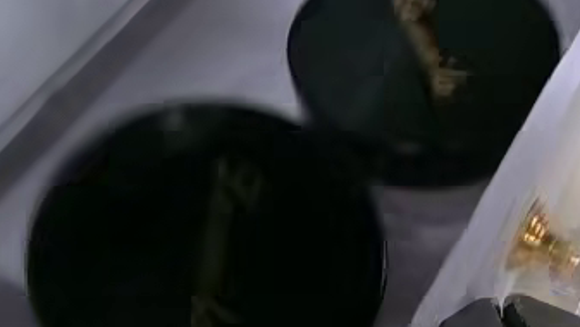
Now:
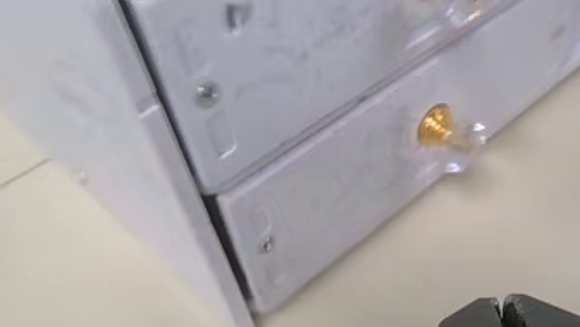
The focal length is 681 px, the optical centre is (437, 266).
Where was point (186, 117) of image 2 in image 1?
out of view
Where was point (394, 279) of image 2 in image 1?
hidden
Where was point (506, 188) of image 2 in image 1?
hidden
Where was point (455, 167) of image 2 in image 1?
hidden
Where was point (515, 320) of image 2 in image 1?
on the gripper
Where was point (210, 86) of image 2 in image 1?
out of view
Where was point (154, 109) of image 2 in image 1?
out of view
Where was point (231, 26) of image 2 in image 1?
out of view
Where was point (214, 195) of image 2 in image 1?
out of view
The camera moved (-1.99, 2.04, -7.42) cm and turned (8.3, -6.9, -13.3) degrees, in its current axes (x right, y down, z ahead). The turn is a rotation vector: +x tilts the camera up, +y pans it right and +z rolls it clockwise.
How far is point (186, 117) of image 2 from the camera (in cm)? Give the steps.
In image 1: out of view, so can't triangulate
Depth by eye ≈ 13.7 cm
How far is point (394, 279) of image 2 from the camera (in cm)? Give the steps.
In image 1: hidden, so can't triangulate
Depth by eye ≈ 22.9 cm
